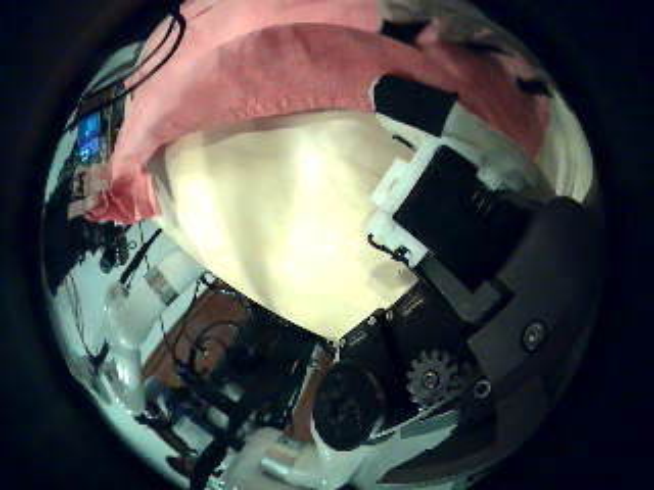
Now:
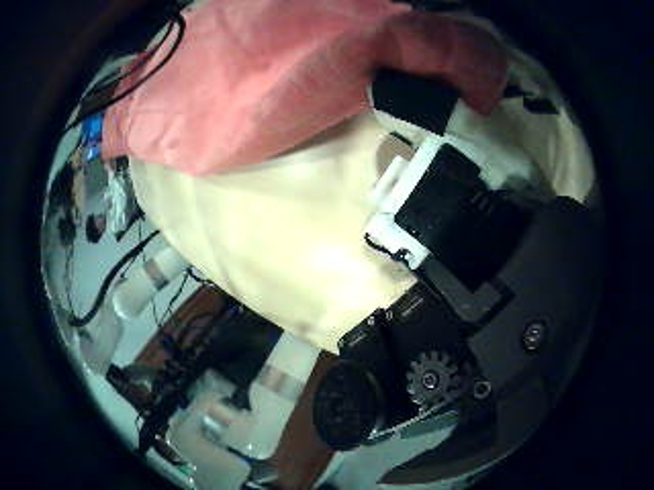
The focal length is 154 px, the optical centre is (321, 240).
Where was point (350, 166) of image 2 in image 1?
moved
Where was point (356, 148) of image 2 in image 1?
moved
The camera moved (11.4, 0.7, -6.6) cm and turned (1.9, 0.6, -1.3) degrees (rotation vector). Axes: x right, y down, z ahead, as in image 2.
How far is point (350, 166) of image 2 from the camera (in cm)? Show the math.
Match in image 1: it moved, so can't triangulate
Depth by eye ≈ 8.8 cm
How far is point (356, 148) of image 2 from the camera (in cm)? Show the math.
Match in image 1: it moved, so can't triangulate
Depth by eye ≈ 8.1 cm
